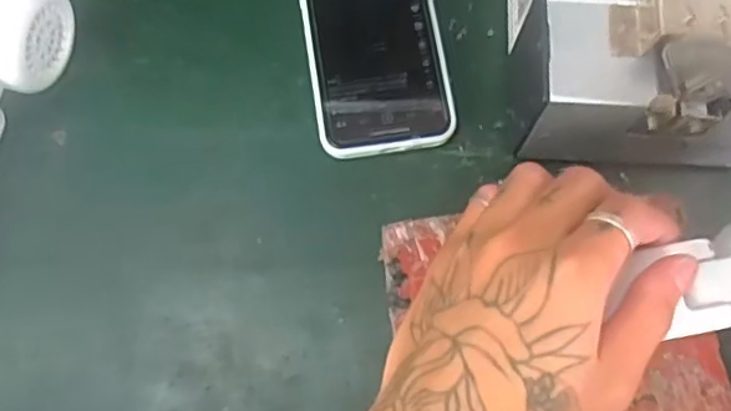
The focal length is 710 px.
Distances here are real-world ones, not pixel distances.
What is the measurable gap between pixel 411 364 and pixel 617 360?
0.078 m

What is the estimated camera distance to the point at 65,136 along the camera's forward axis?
384mm

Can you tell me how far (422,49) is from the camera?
0.392 meters

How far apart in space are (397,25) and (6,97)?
0.694ft

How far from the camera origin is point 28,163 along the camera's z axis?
1.246ft

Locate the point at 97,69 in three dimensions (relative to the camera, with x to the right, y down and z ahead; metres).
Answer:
(-0.145, -0.074, 0.393)

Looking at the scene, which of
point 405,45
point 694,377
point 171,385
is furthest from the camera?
point 405,45

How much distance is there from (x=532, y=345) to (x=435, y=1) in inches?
8.89

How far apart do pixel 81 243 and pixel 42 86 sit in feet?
0.279

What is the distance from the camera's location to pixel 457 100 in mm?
392

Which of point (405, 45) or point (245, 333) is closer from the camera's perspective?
point (245, 333)

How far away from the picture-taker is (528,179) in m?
0.300

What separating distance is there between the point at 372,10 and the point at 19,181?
20.8 cm

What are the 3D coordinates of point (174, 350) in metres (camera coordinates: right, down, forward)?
(-0.092, 0.070, 0.353)

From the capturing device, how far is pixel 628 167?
0.387 metres

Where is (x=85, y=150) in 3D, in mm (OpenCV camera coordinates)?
(-147, -29, 381)

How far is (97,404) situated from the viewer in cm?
34.4

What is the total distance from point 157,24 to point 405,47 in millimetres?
140

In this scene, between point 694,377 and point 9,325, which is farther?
point 9,325

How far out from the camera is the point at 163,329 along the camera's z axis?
1.166ft

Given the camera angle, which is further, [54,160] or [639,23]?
[54,160]

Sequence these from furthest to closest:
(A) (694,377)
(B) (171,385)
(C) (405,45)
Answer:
(C) (405,45)
(B) (171,385)
(A) (694,377)

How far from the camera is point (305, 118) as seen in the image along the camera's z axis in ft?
1.262
